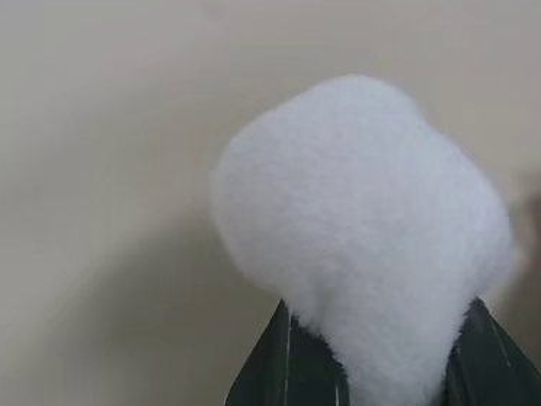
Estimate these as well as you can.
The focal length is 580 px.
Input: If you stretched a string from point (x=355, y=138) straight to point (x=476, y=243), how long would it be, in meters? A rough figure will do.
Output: 0.02
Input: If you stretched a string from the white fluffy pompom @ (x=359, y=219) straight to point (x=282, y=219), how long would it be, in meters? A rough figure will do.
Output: 0.01
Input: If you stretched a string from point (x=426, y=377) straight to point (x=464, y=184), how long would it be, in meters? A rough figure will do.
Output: 0.03
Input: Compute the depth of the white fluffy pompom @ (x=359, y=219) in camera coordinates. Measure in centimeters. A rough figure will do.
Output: 7
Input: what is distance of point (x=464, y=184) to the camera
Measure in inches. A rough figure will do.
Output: 3
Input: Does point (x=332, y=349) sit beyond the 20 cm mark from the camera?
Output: No
